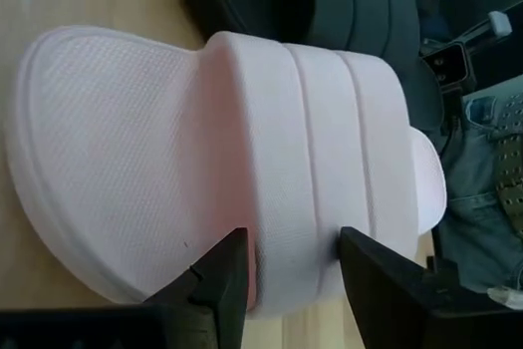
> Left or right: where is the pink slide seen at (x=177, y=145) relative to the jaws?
left
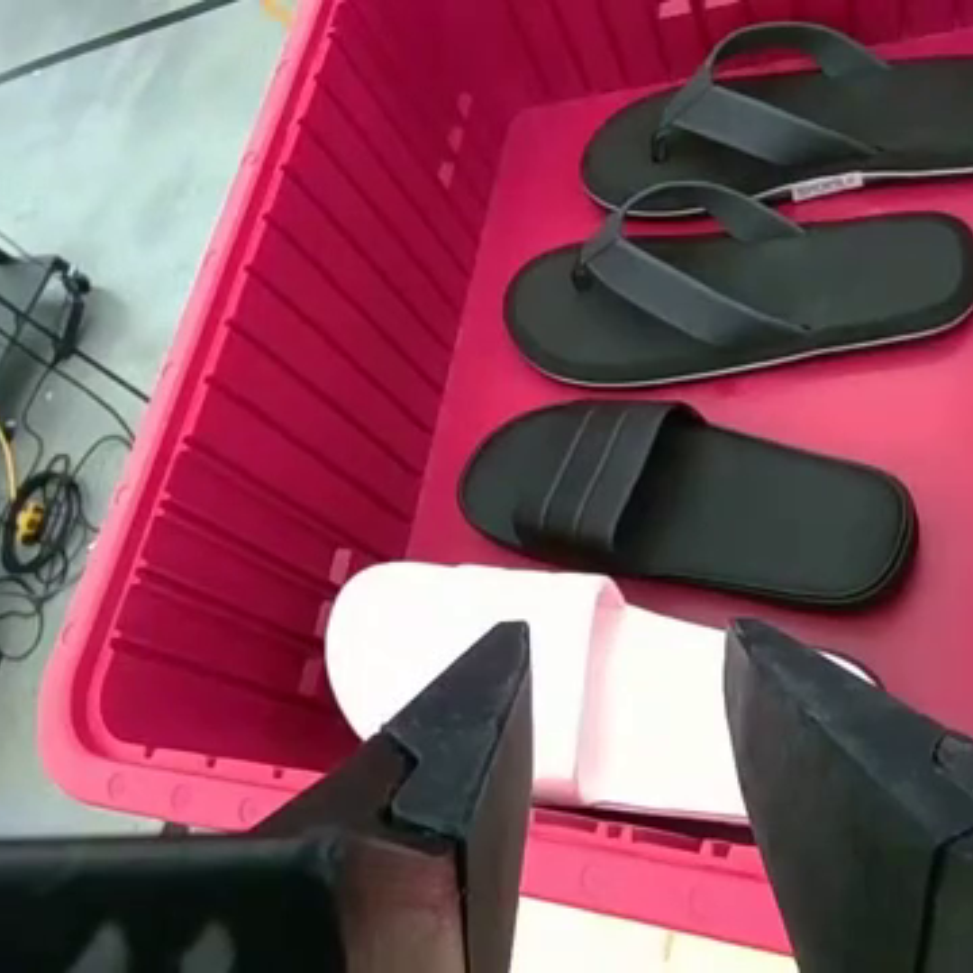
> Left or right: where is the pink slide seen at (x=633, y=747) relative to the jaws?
right
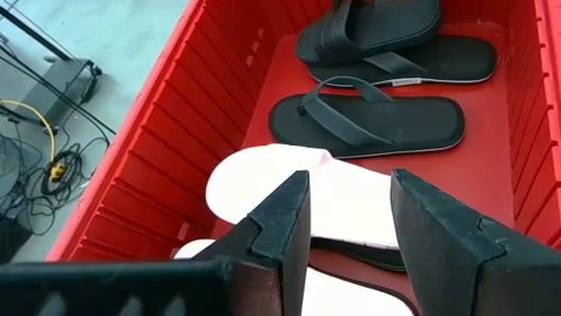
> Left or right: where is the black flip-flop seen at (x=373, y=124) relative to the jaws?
right
